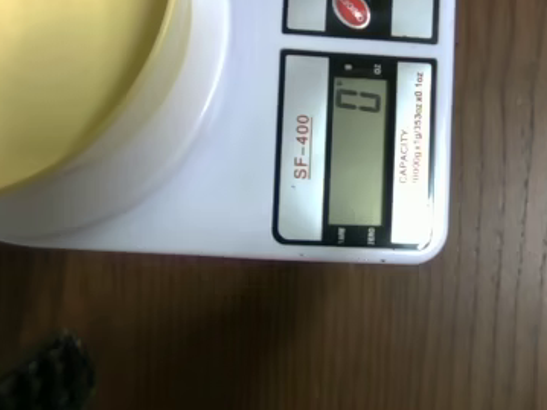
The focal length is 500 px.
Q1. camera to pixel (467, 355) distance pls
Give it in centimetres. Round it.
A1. 18

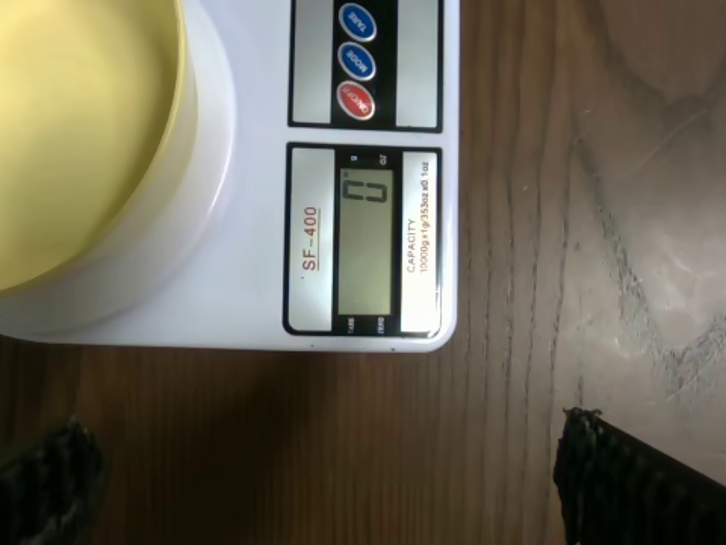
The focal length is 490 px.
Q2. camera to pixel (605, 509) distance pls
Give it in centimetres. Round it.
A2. 9

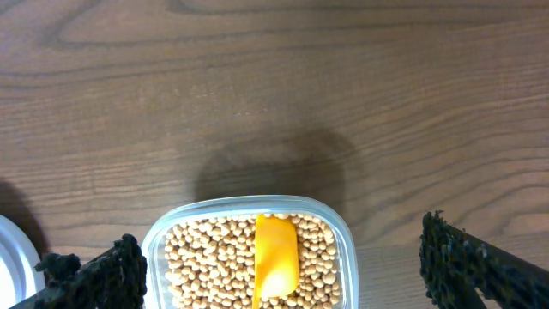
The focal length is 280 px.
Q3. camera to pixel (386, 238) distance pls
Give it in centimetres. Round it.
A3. 27

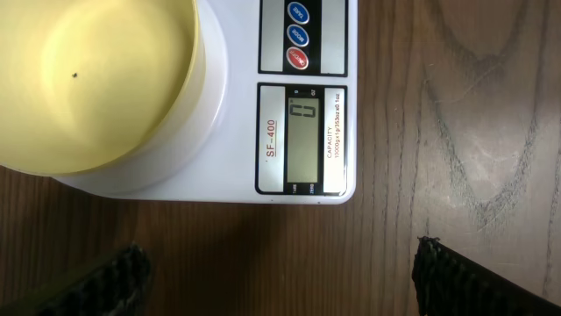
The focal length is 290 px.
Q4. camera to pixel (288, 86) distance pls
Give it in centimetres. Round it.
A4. 18

